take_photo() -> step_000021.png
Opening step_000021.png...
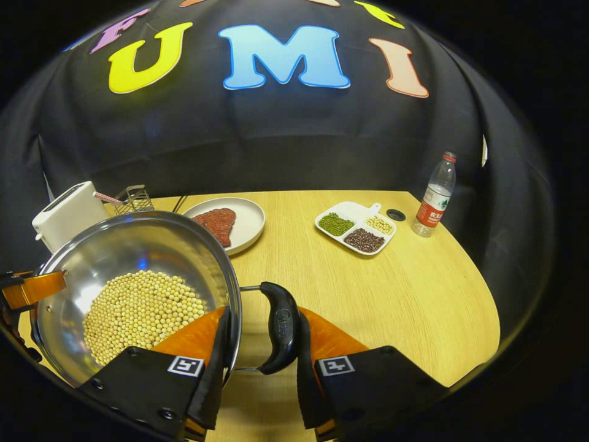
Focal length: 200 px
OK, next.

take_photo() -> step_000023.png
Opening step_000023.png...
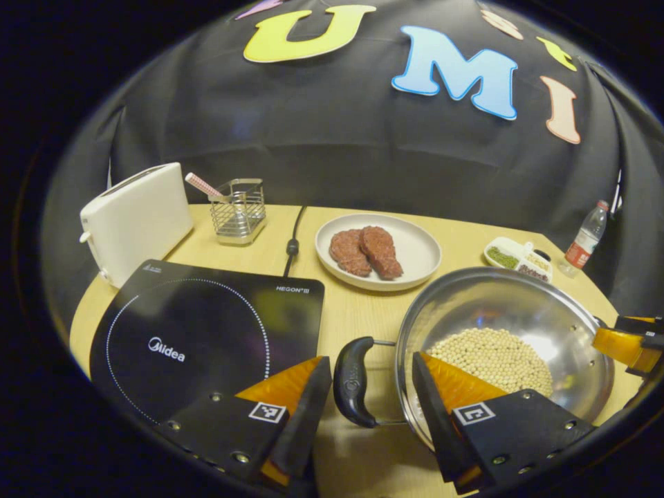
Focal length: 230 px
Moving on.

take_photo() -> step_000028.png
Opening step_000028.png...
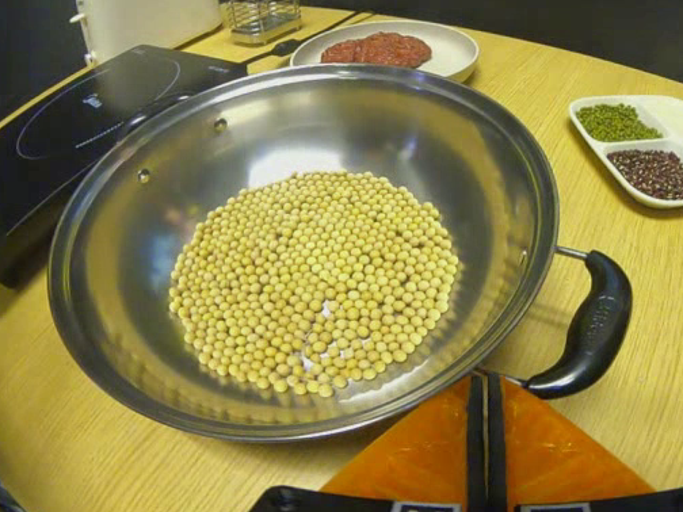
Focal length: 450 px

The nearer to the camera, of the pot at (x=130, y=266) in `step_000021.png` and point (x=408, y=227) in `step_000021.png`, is the pot at (x=130, y=266) in `step_000021.png`.
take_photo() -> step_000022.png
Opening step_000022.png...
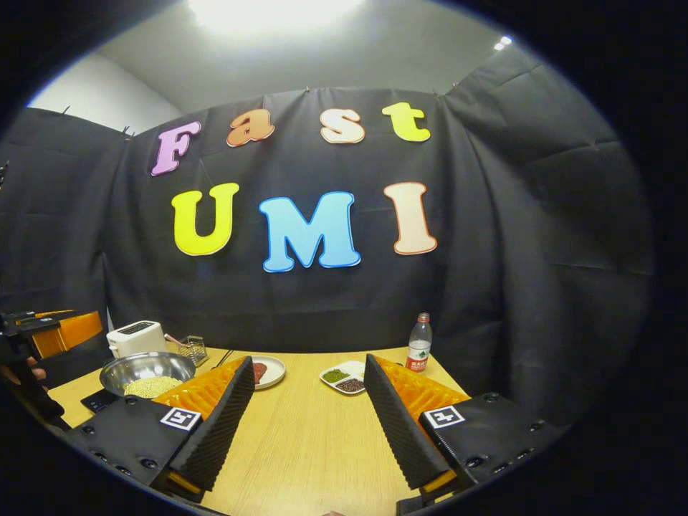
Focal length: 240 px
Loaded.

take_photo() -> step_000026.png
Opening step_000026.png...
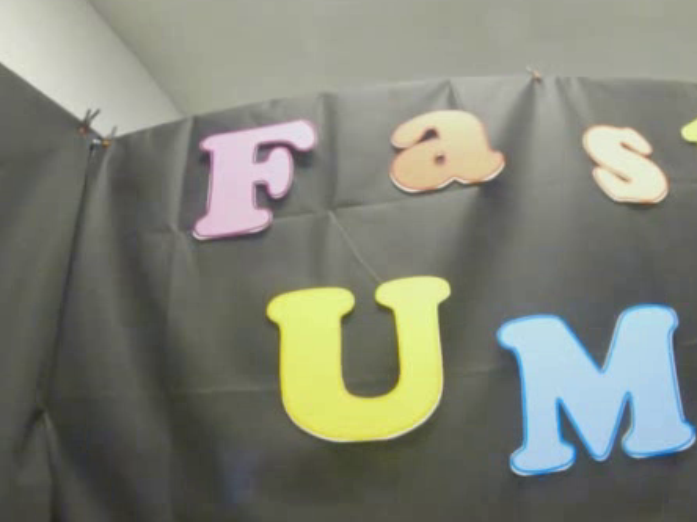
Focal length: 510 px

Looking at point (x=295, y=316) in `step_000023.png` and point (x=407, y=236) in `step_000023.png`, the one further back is point (x=407, y=236) in `step_000023.png`.
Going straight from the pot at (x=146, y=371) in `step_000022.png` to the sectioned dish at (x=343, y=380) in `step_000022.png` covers 22 inches.
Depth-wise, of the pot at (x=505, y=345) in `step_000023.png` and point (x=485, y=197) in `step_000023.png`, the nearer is the pot at (x=505, y=345) in `step_000023.png`.
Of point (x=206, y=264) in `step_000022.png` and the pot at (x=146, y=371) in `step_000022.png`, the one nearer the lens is the pot at (x=146, y=371) in `step_000022.png`.
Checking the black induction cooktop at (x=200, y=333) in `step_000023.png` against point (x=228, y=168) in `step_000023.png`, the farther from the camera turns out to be point (x=228, y=168) in `step_000023.png`.
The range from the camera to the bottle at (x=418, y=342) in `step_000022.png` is 22 inches.
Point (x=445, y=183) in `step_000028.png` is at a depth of 10 inches.
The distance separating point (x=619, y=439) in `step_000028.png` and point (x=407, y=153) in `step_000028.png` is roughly 9 inches.
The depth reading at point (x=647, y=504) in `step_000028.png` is 2 inches.
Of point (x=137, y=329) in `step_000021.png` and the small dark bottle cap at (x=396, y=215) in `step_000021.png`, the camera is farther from the small dark bottle cap at (x=396, y=215) in `step_000021.png`.
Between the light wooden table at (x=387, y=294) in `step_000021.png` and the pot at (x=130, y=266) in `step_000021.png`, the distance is 16 inches.
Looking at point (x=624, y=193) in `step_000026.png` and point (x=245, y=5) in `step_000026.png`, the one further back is point (x=245, y=5) in `step_000026.png`.
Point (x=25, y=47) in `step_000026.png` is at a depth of 55 inches.
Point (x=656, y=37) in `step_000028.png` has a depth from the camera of 15 inches.
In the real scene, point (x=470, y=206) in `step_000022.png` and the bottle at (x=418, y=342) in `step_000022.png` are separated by 26 inches, point to point.
